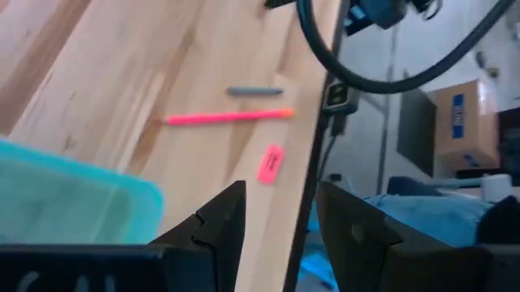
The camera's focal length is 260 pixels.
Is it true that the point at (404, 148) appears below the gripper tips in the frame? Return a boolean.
false
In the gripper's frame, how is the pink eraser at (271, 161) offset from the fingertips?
0.002 m to the right; 0.080 m down; 0.224 m forward
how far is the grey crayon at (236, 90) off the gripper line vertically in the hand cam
0.011 m up
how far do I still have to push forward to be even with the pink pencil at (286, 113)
0.271 m
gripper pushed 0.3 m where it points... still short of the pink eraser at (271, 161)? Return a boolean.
false
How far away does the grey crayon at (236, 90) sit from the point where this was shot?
0.332 m
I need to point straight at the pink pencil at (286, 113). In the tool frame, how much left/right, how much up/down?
0.024 m to the right; 0.025 m down
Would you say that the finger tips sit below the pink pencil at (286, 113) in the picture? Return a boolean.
true
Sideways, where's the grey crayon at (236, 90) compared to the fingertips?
0.043 m to the left
